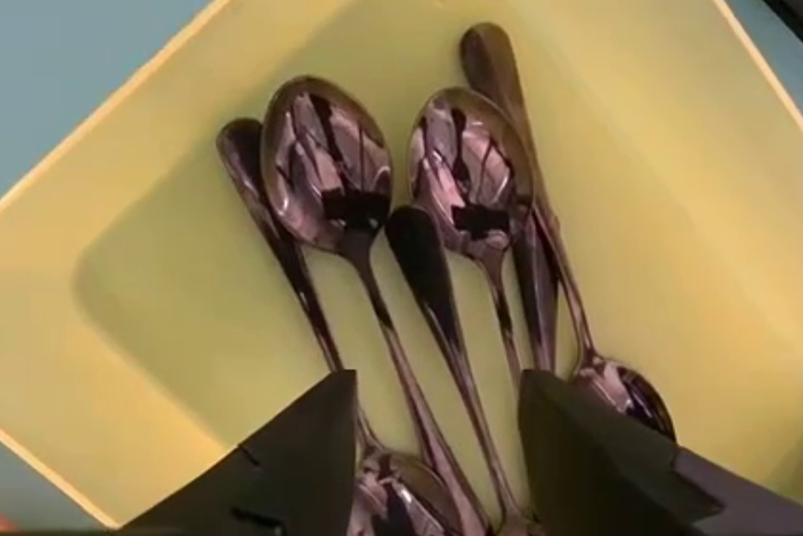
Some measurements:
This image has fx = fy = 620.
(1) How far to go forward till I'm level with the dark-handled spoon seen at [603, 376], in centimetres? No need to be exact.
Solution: 10
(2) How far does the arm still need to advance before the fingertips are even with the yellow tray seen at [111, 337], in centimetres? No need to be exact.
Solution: 8
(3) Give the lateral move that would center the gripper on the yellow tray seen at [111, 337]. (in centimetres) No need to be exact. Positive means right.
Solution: -10
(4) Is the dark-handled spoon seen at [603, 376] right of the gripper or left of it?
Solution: right
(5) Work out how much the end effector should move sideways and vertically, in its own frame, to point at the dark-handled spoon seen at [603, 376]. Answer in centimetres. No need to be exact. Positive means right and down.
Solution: 6, 4
